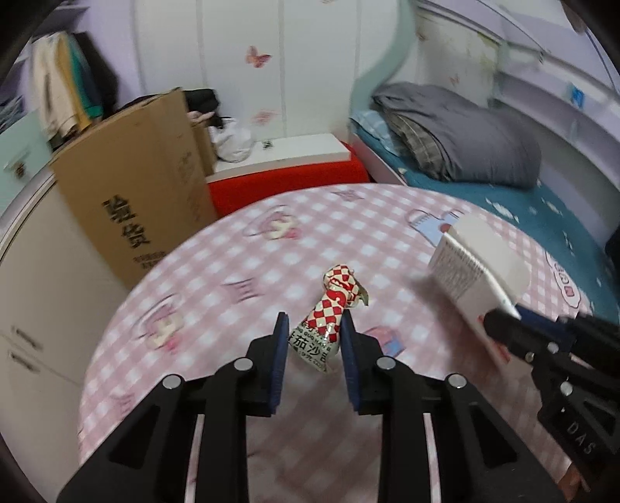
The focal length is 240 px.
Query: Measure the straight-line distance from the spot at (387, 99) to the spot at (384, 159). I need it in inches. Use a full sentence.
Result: The segment joining the spot at (387, 99) and the spot at (384, 159) has a length of 14.0 in.
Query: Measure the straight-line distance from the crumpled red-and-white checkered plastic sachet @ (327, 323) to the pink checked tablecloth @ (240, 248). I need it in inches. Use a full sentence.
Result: The segment joining the crumpled red-and-white checkered plastic sachet @ (327, 323) and the pink checked tablecloth @ (240, 248) has a length of 5.3 in.
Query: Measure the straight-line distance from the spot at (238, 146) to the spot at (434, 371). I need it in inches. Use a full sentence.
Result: The segment joining the spot at (238, 146) and the spot at (434, 371) has a length of 44.1 in.
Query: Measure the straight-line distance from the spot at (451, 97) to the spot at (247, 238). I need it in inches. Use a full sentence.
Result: The segment joining the spot at (451, 97) and the spot at (247, 238) has a length of 55.2 in.
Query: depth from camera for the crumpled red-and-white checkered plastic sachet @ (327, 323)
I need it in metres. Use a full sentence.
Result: Looking through the camera, the crumpled red-and-white checkered plastic sachet @ (327, 323) is about 0.107 m away.
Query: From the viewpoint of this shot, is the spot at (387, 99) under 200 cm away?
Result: Yes
